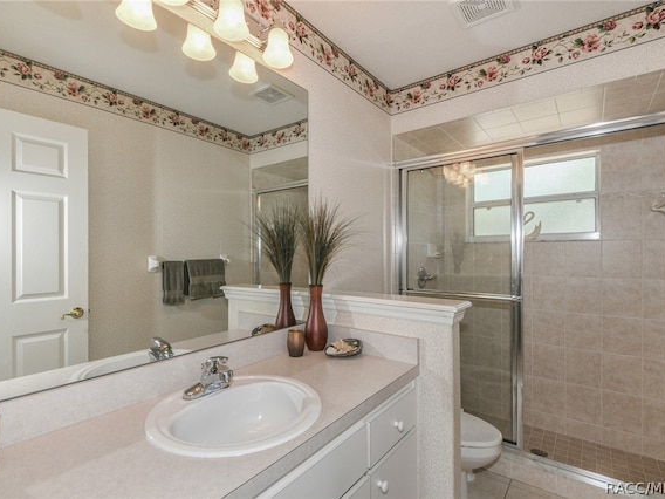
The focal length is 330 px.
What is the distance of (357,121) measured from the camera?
6.44 feet

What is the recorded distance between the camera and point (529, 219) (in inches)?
103

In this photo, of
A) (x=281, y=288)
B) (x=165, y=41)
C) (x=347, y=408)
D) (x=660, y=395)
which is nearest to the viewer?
(x=347, y=408)

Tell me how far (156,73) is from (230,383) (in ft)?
3.45

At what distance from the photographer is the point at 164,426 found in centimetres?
80

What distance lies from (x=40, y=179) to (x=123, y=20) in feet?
1.82

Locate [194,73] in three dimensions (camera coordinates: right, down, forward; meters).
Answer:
(-0.50, -0.64, 1.19)

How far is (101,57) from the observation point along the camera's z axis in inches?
37.0

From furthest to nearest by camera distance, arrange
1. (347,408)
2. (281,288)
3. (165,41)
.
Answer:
(281,288), (165,41), (347,408)

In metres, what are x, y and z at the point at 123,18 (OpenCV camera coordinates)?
(-0.63, -0.70, 0.98)

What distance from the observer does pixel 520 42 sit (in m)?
1.80

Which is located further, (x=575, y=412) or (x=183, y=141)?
(x=575, y=412)

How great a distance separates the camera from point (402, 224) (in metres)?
2.31

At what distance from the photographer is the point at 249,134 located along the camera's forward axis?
1.37 meters

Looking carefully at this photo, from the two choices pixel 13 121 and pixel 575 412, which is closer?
pixel 13 121

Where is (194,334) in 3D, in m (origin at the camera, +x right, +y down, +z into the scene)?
(-0.48, 0.30, 1.14)

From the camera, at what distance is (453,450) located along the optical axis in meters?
1.26

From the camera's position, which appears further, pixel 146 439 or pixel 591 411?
pixel 591 411

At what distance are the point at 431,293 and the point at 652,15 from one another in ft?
5.63

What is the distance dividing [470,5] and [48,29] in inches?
62.9

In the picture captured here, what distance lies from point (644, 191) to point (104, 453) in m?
3.02

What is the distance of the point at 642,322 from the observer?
219cm

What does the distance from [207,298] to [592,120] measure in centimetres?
222
